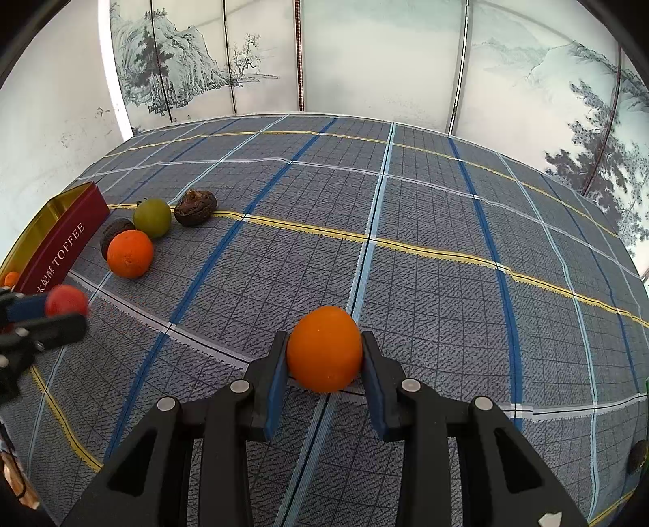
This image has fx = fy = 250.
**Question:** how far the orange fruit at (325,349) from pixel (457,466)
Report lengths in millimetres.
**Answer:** 92 millimeters.

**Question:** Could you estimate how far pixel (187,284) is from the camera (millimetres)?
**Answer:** 153 millimeters.

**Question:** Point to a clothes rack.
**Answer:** Can't see any clothes rack.

